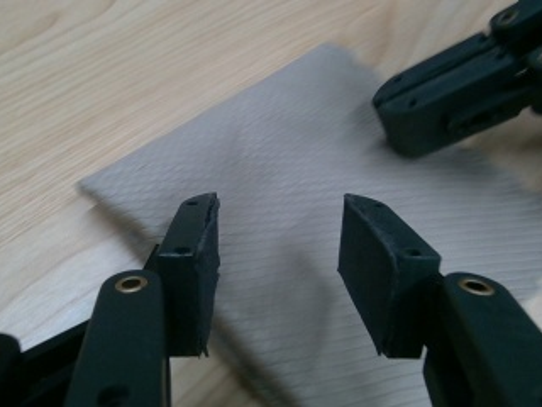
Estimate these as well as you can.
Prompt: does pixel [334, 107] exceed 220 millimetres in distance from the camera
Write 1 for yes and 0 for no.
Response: 0

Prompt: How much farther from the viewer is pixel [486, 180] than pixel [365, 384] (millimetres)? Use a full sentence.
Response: In this image, pixel [486, 180] is behind pixel [365, 384] by roughly 47 millimetres.

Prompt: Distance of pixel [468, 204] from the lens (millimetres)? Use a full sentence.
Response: The camera sees pixel [468, 204] at a depth of 145 millimetres.

